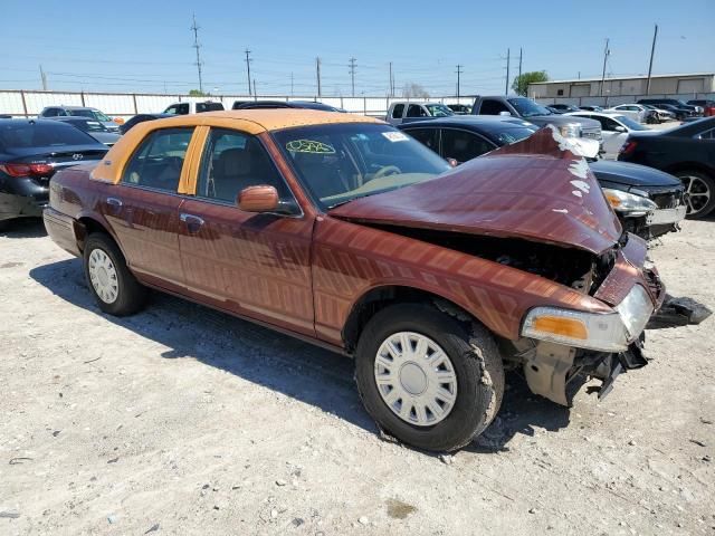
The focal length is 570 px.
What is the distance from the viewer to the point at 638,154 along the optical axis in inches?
339

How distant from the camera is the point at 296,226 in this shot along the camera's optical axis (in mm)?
3227

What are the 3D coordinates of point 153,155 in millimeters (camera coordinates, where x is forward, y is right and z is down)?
(4359, -1564, -861)

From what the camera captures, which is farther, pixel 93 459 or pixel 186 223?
pixel 186 223

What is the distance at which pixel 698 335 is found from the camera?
4.27 metres

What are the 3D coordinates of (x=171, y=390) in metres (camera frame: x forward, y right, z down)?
(3.69, -1.21, 0.79)

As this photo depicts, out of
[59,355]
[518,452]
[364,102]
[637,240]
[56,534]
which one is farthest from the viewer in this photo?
[364,102]

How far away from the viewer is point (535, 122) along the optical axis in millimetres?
11727

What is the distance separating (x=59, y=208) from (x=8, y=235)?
373 cm

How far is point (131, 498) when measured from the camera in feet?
8.79

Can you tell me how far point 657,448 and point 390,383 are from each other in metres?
1.43

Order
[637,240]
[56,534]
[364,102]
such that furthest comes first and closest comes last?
[364,102] > [637,240] > [56,534]

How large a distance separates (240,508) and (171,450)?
0.66 metres

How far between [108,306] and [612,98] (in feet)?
221

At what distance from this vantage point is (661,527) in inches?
95.0

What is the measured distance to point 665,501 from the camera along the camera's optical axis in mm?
2564

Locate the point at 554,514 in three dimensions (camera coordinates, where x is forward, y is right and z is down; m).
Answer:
(2.51, 0.87, 1.09)

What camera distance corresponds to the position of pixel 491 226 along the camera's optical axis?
263 cm

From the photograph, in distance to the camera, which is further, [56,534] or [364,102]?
[364,102]

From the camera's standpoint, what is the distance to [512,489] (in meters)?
2.68

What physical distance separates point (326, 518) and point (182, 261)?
7.11ft

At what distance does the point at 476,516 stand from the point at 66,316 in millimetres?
4036
